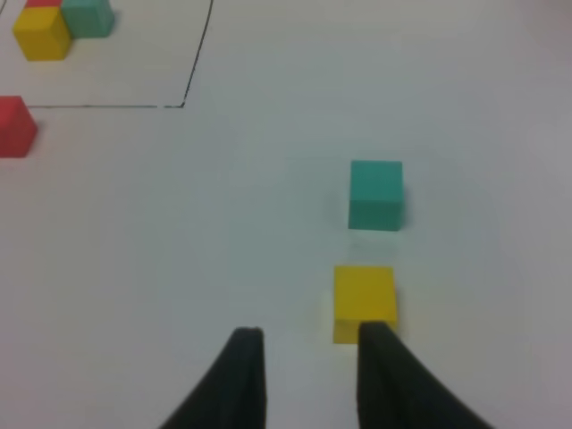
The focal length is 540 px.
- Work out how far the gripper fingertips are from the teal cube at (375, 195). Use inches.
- about 11.8 inches
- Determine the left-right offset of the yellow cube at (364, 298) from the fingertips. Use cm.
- right: 5.5 centimetres
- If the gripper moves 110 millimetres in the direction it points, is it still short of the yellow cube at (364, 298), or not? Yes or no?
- yes
